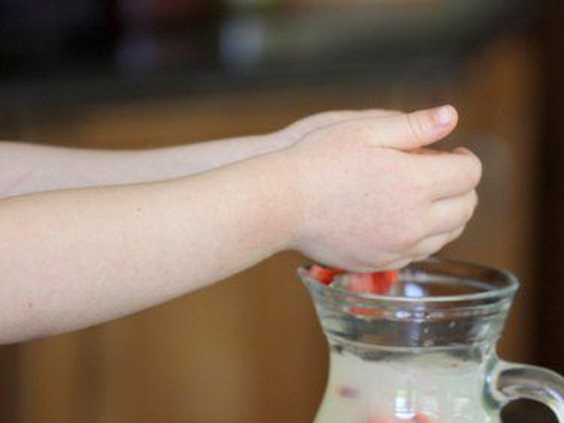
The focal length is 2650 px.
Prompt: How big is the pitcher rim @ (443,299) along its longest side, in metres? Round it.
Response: 0.10 meters end to end.

